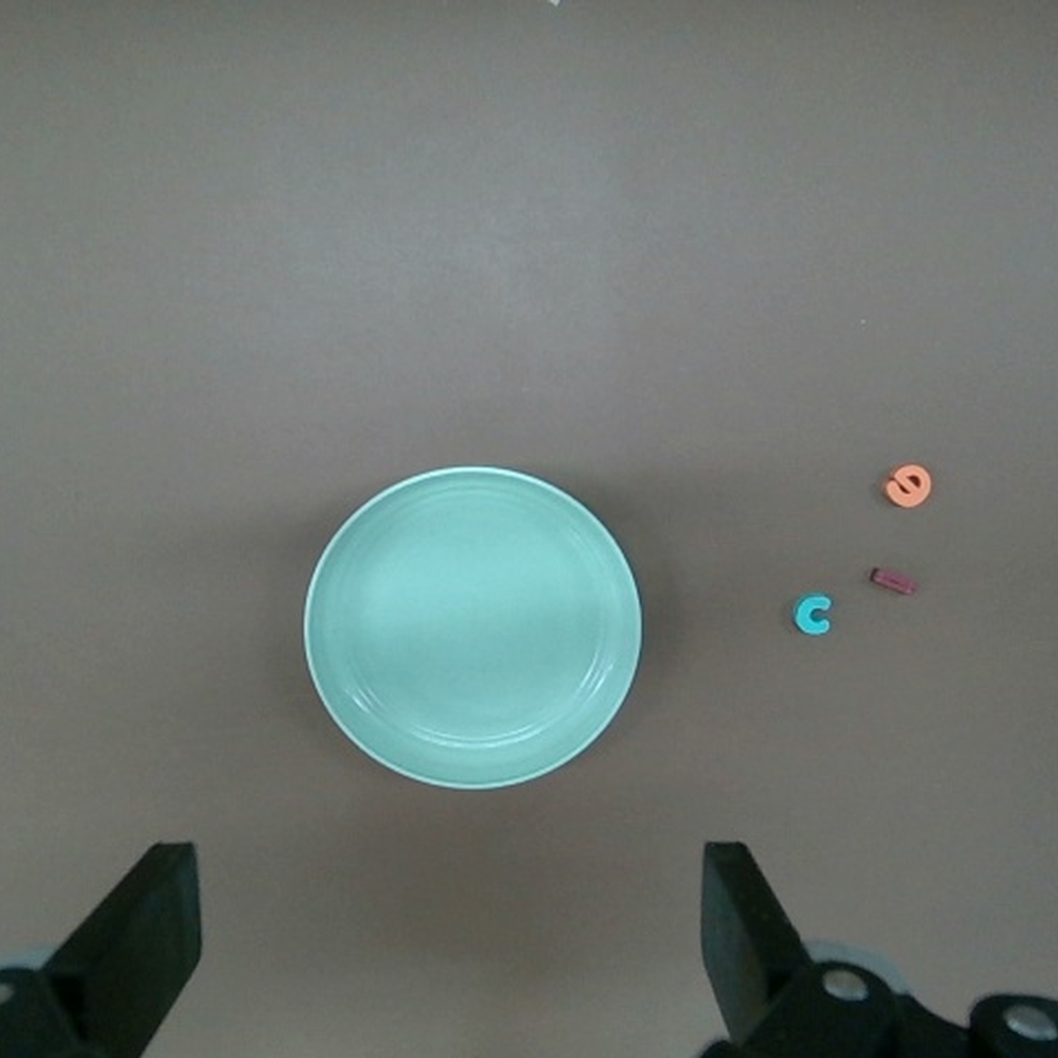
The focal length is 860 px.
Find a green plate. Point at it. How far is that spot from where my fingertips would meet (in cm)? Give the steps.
Where the fingertips would meet: pixel (453, 861), depth ≈ 16.4 cm
Green plate: pixel (472, 616), depth ≈ 52.3 cm
Forward = object depth - fingertip depth = 52.3 - 16.4 = 35.9 cm
Right of the fingertips ≈ -1.1 cm
Down from the fingertips ≈ -1.5 cm
Distance = sqrt(forward^2 + right^2 + down^2) = sqrt(35.9^2 + (-1.1)^2 + (-1.5)^2) = 35.9 cm
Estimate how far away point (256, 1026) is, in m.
0.580
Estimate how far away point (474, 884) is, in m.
0.563
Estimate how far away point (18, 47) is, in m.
0.456
